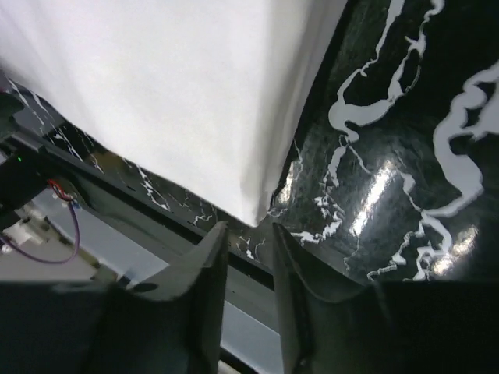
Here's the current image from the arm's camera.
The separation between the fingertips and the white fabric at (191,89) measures 0.070 m.
